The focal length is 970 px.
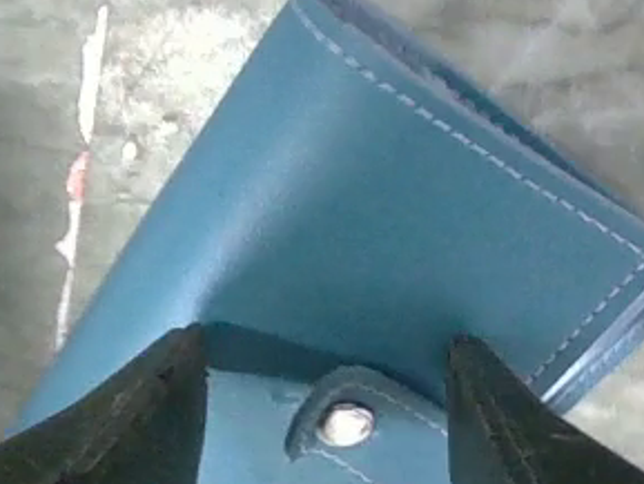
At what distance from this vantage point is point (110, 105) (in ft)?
0.55

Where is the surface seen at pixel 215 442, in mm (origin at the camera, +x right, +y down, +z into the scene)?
(-17, 33, 158)

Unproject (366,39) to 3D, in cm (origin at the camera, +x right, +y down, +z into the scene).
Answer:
(0.6, -2.8, 13.1)

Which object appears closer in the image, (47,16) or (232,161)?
(232,161)

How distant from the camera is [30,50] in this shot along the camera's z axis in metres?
0.17

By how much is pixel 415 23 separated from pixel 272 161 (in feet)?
0.12

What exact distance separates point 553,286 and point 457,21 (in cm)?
4.5

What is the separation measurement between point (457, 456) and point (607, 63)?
65 mm

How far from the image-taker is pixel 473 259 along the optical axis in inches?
5.43

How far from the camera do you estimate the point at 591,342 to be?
142 millimetres

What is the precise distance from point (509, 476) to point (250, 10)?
93 mm

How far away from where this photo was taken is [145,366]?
12.4 cm

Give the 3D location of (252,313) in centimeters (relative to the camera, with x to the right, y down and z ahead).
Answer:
(-1.0, 1.1, 14.7)

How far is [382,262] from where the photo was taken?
140mm

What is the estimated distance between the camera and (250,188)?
0.456 feet

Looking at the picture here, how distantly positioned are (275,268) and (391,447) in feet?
0.11

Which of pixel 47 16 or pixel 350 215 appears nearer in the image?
pixel 350 215

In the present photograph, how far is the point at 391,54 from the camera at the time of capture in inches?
5.18

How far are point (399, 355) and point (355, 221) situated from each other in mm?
23

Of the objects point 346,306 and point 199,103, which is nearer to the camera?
point 346,306

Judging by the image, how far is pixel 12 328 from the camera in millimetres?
196
